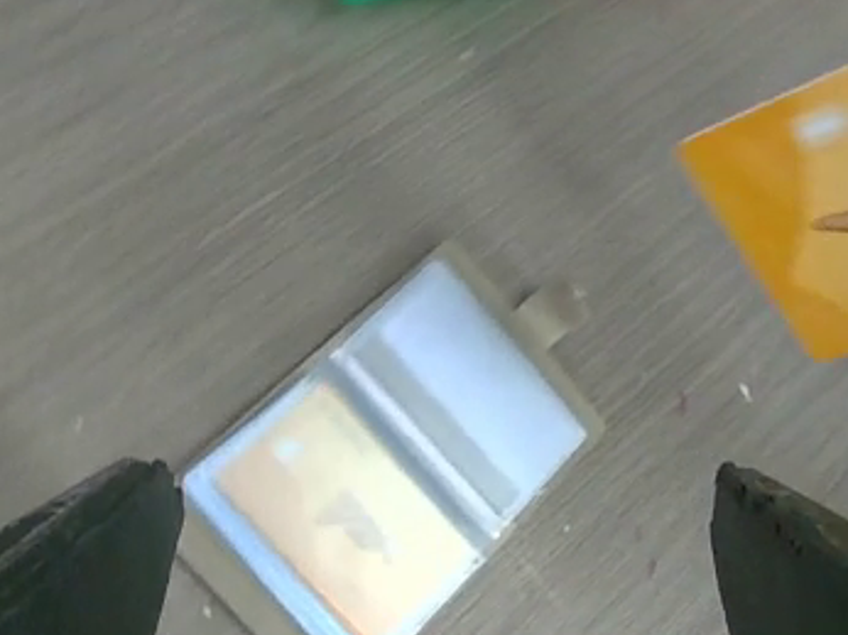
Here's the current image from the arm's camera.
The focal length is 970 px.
The horizontal offset in the image from the tool tip to the card at column 829, row 180 is 3.0 in to the right.
